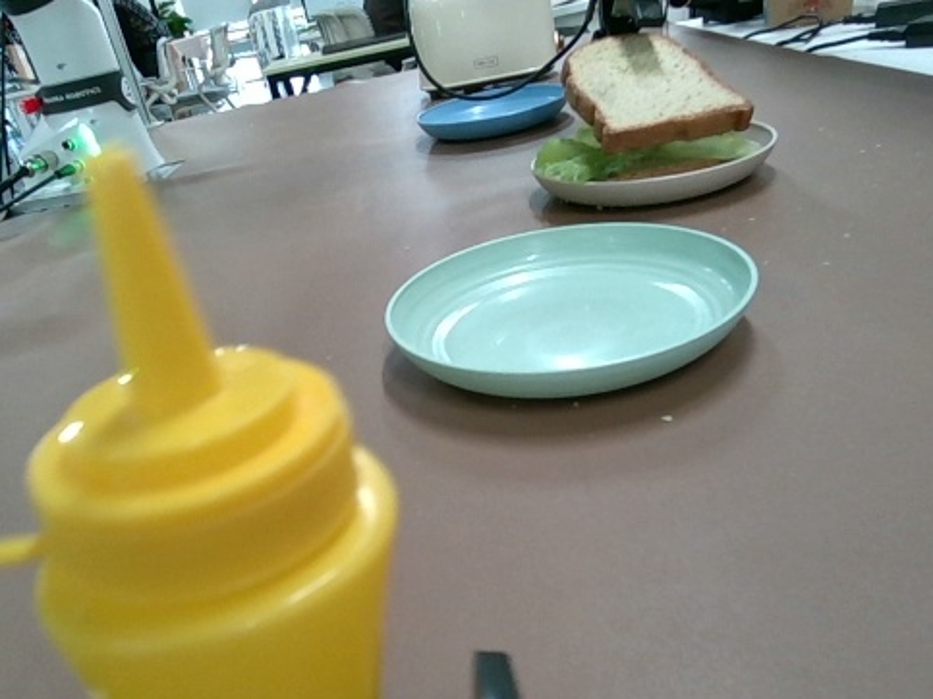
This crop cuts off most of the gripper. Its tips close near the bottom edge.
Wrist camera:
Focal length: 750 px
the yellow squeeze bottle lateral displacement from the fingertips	0.9 centimetres to the left.
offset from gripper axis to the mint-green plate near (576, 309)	10.5 centimetres to the right, 9.0 centimetres up.
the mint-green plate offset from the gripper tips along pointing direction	27.3 centimetres.
